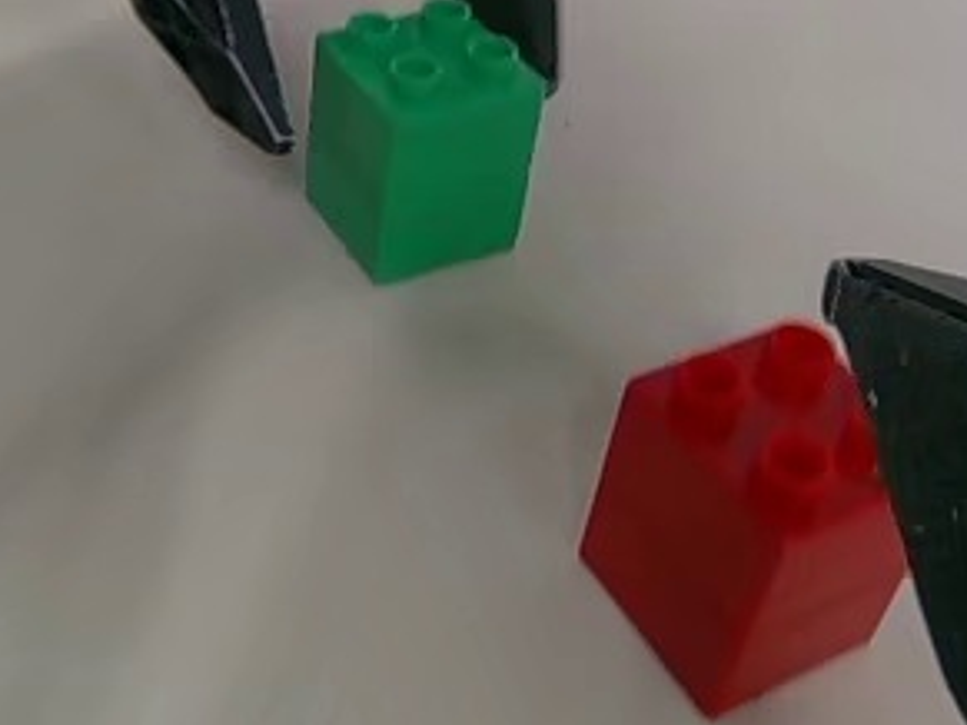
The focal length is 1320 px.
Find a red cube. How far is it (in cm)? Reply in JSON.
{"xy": [746, 510], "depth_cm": 16.4}
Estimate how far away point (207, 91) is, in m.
0.262
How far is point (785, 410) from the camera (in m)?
0.175
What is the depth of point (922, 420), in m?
0.090
